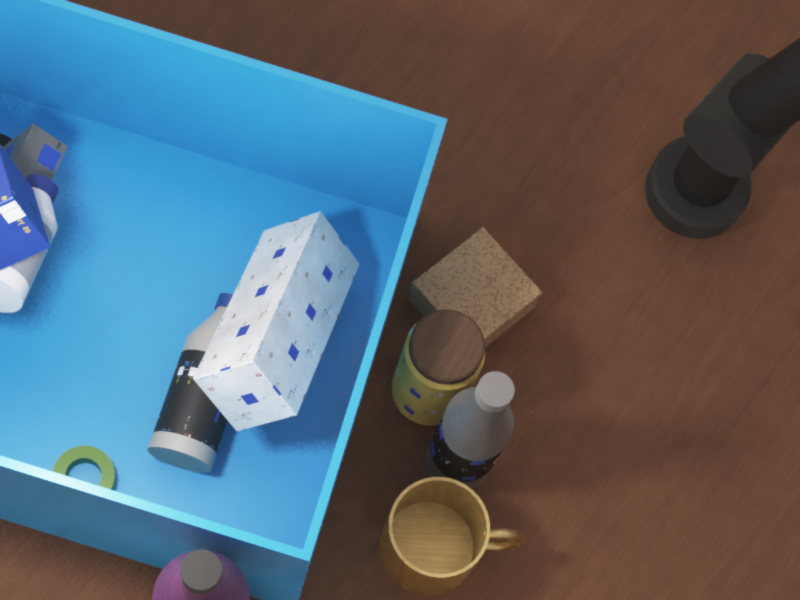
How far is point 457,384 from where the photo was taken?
158.2 centimetres

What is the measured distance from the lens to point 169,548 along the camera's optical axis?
60.31 inches

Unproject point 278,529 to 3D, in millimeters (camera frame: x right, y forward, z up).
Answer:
(-110, 1646, -207)

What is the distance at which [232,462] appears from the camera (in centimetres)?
166.2

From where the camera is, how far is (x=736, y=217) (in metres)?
1.765

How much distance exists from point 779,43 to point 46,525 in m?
0.881

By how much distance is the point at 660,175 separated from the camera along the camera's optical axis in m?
1.768

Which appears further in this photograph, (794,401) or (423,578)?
(794,401)

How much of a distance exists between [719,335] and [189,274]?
1.676 ft

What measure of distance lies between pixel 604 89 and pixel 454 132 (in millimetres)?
162

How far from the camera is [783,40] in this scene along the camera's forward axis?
187.2 cm

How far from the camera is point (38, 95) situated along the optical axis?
174.1 centimetres

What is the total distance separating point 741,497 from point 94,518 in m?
0.605

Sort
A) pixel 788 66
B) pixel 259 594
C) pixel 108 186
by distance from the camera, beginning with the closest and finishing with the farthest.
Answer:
pixel 788 66 < pixel 259 594 < pixel 108 186

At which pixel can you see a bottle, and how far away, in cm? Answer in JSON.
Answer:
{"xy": [473, 431], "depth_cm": 152.6}

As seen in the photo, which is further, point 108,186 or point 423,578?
point 108,186

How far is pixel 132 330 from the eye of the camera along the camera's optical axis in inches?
66.69

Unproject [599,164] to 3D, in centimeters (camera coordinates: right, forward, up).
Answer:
(19.7, 180.4, 13.4)
